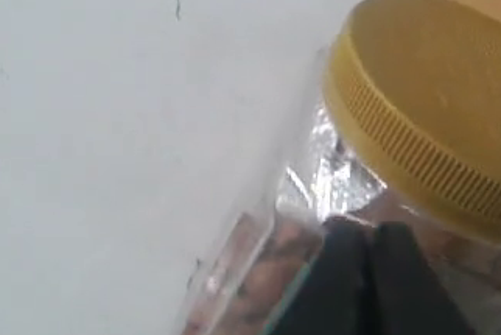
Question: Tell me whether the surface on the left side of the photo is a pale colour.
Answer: Yes, the surface on the left is pale.

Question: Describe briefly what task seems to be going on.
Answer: Reaching for or grasping a jar

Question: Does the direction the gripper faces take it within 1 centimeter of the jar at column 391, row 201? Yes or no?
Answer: No.

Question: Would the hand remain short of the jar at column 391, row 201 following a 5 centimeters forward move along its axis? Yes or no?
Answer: Yes.

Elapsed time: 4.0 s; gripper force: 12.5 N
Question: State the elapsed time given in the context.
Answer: The elapsed time is 4.0 s.

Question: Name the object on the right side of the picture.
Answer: A clear plastic jar

